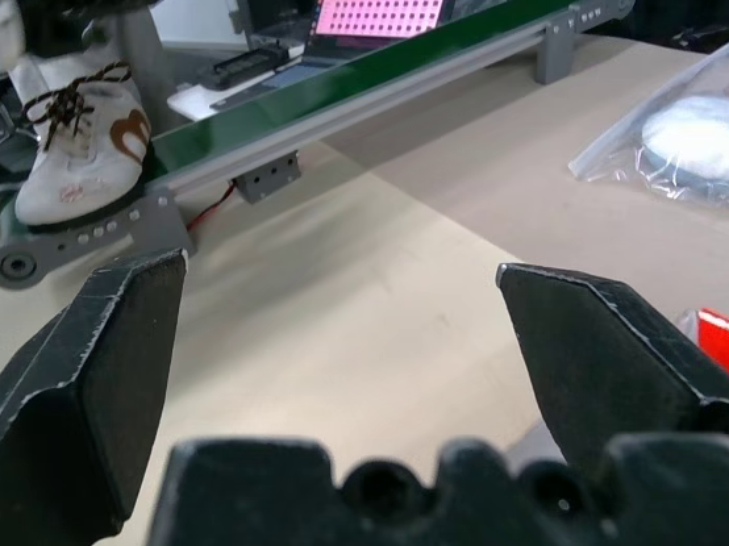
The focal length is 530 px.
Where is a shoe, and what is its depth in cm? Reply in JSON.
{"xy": [96, 133], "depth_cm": 36.8}
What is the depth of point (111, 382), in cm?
6.5
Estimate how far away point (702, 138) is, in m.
0.346
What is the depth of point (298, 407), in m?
0.287
